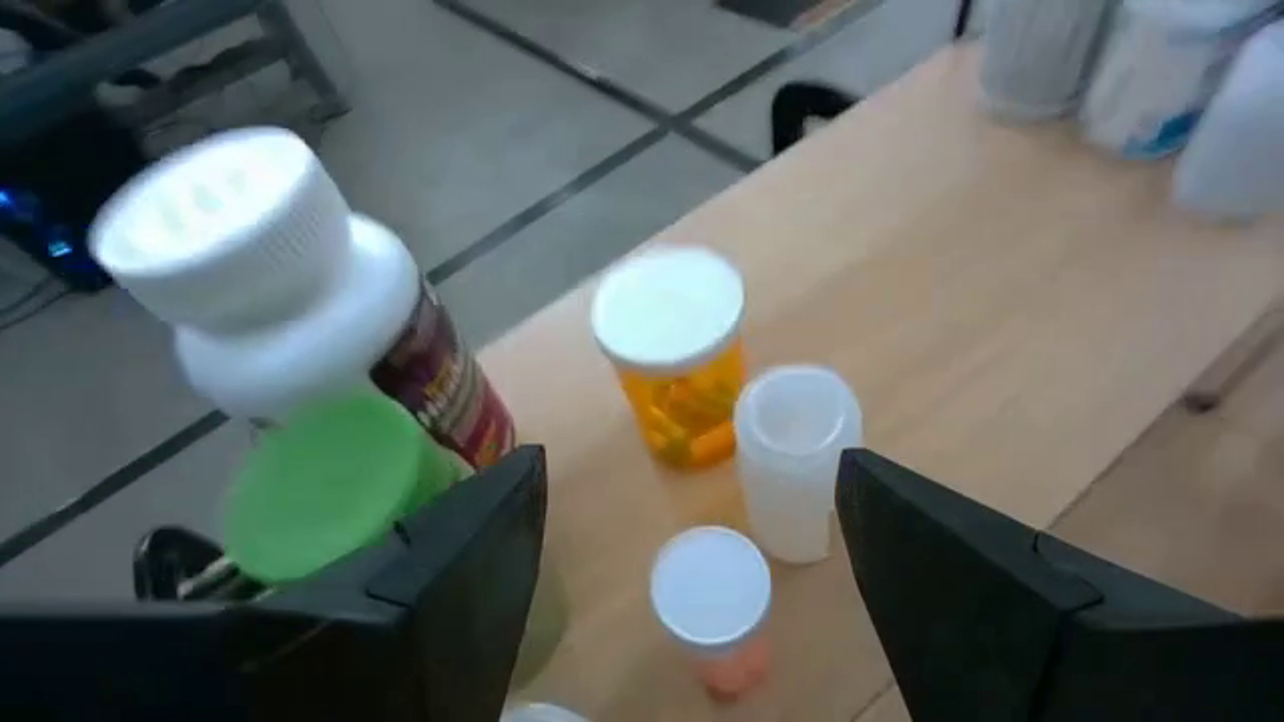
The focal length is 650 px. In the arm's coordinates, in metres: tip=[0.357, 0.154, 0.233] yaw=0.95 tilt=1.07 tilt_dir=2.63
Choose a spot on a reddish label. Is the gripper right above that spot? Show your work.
Reddish label: at (458, 386)
Where the gripper would land: (734, 586)
Error right in the picture: about -0.074 m
Error up in the picture: about 0.063 m
Picture right, in the arm's axes = (cos(yaw), sin(yaw)) = (cos(0.95), sin(0.95)) = (0.582, 0.813)
Picture up, in the arm's axes = (-sin(yaw), cos(yaw)) = (-0.813, 0.582)
Move = error right * picture right + error up * picture up = -0.074 * (0.582, 0.813) + 0.063 * (-0.813, 0.582) = (-0.094, -0.023) m
Goal = tip + move = (0.357, 0.154) + (-0.094, -0.023) = (0.263, 0.131) m
Distance to move = sqrt((-0.094)^2 + (-0.023)^2) = 0.097 m
Lined up (within 0.02 m)? 0.097 >= 0.02, so no
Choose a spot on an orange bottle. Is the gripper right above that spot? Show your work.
Orange bottle: at (673, 362)
Where the gripper would land: (734, 586)
Error right in the picture: about -0.010 m
Error up in the picture: about 0.057 m
Picture right, in the arm's axes = (cos(yaw), sin(yaw)) = (cos(0.95), sin(0.95)) = (0.582, 0.813)
Picture up, in the arm's axes = (-sin(yaw), cos(yaw)) = (-0.813, 0.582)
Move = error right * picture right + error up * picture up = -0.010 * (0.582, 0.813) + 0.057 * (-0.813, 0.582) = (-0.052, 0.025) m
Goal = tip + move = (0.357, 0.154) + (-0.052, 0.025) = (0.305, 0.179) m
Distance to move = sqrt((-0.052)^2 + 0.025^2) = 0.058 m
Lined up (within 0.02 m)? 0.058 >= 0.02, so no
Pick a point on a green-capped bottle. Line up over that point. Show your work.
Green-capped bottle: at (324, 492)
Where the gripper would land: (734, 586)
Error right in the picture: about -0.077 m
Error up in the picture: about 0.008 m
Picture right, in the arm's axes = (cos(yaw), sin(yaw)) = (cos(0.95), sin(0.95)) = (0.582, 0.813)
Picture up, in the arm's axes = (-sin(yaw), cos(yaw)) = (-0.813, 0.582)
Move = error right * picture right + error up * picture up = -0.077 * (0.582, 0.813) + 0.008 * (-0.813, 0.582) = (-0.051, -0.058) m
Goal = tip + move = (0.357, 0.154) + (-0.051, -0.058) = (0.306, 0.096) m
Distance to move = sqrt((-0.051)^2 + (-0.058)^2) = 0.077 m
Lined up already (within 0.02 m)? 0.077 >= 0.02, so no
